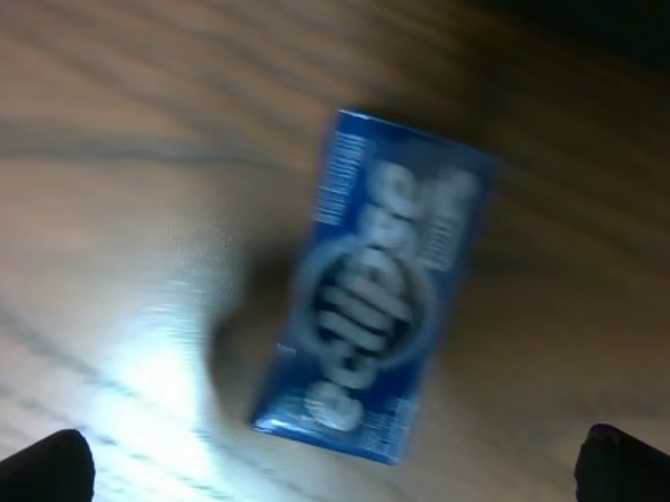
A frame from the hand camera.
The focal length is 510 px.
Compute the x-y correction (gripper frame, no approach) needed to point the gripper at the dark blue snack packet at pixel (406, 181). right by 1.7 centimetres, up by 4.4 centimetres
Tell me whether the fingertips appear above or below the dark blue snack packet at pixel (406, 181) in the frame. below
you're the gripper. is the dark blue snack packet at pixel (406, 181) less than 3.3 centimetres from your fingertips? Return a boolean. false
